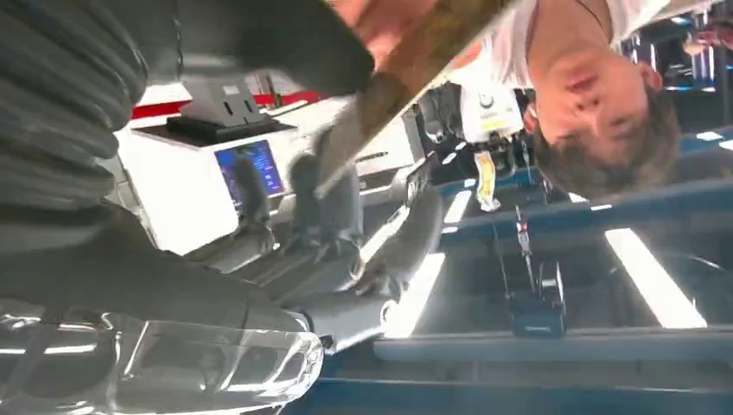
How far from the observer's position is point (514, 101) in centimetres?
170.2

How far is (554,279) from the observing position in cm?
185.6

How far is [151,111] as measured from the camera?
1403 millimetres

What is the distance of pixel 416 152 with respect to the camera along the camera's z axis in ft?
19.38

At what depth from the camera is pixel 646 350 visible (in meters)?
1.80

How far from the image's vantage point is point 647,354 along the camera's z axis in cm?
180.5

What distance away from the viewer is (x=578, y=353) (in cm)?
192.1
